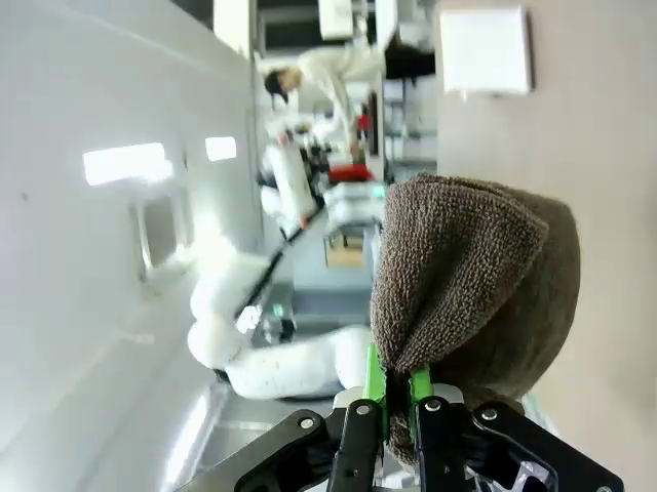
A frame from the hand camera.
**Question:** Does the gap between the lens and point [200, 179] exceed 2 metres? Return a boolean.
**Answer:** true

**Question:** between the bunched cloth @ [466, 267] and point [366, 25] which is further from camera
**Answer:** Point [366, 25] is the more distant one.

**Question:** How far away does point [37, 375] sit from the point where this was shot? No need to be exact.
**Answer:** Maybe 1.4 metres.

**Question:** Is it point [531, 190] or point [74, 15] that's closer to the camera?
**Answer:** Going with point [531, 190].

